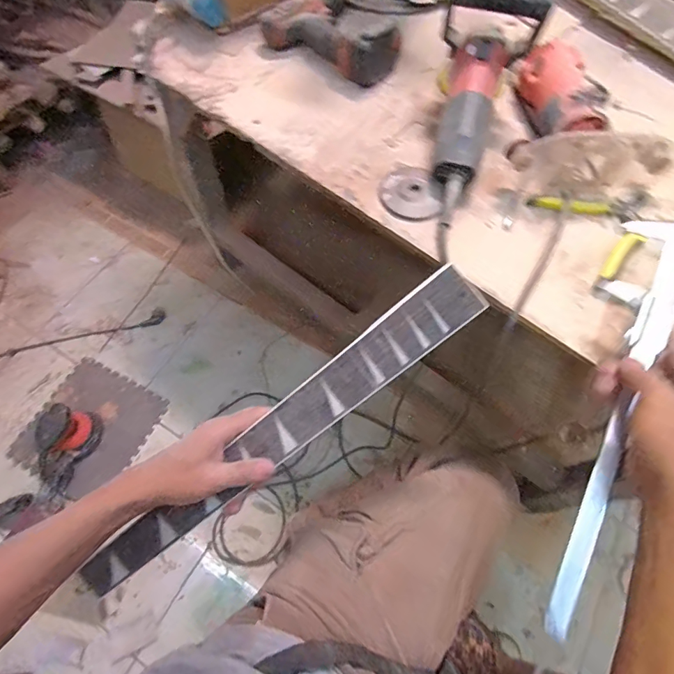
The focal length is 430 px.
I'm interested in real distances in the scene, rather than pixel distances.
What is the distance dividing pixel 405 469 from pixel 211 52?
75.4 cm

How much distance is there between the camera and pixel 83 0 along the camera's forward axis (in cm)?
147.7

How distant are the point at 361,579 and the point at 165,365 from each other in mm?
898

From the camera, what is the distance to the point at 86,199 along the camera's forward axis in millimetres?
1442

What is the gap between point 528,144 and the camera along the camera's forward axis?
1.646 ft

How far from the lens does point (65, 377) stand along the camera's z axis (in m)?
1.180

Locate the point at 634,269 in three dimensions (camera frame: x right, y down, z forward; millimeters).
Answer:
(344, -79, 496)

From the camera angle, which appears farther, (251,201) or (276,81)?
(251,201)

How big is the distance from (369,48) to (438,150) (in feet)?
0.629

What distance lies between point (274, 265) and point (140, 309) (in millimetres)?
432

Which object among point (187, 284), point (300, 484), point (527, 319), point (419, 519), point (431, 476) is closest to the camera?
point (527, 319)

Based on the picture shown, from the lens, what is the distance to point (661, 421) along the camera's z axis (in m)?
0.334

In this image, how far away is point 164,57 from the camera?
0.671 m

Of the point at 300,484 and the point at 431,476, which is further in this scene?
the point at 300,484

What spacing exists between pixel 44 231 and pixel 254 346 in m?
0.825

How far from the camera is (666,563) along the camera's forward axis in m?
0.310

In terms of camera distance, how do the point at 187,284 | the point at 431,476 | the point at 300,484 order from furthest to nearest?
the point at 187,284
the point at 300,484
the point at 431,476

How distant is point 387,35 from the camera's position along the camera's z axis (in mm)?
587

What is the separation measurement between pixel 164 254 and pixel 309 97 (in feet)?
2.865

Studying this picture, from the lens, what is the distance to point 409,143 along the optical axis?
1.965 feet

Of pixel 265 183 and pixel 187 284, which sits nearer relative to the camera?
pixel 265 183

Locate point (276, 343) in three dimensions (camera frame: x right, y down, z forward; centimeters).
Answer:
(-17.3, 1.5, 121.2)

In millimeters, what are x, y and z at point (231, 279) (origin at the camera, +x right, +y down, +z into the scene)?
(-315, -173, 1266)
